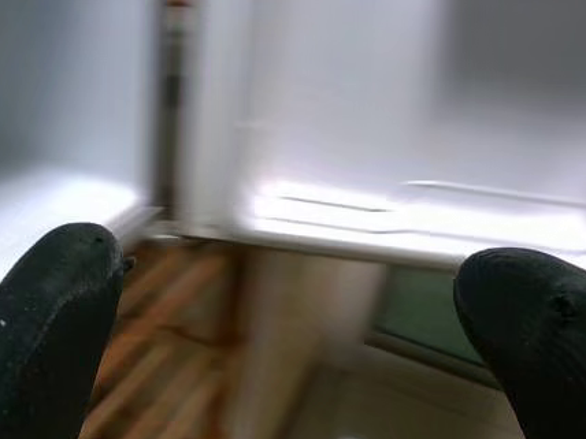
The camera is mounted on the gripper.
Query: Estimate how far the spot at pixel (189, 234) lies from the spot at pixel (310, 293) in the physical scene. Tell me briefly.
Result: I get 363 mm.
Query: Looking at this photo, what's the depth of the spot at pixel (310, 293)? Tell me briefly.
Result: 830 mm from the camera.
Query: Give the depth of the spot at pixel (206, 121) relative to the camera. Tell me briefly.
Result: The camera is 450 mm from the spot at pixel (206, 121).
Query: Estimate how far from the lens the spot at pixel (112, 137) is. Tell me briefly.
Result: Roughly 488 mm.
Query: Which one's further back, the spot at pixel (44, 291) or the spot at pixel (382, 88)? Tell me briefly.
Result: The spot at pixel (382, 88), by depth.
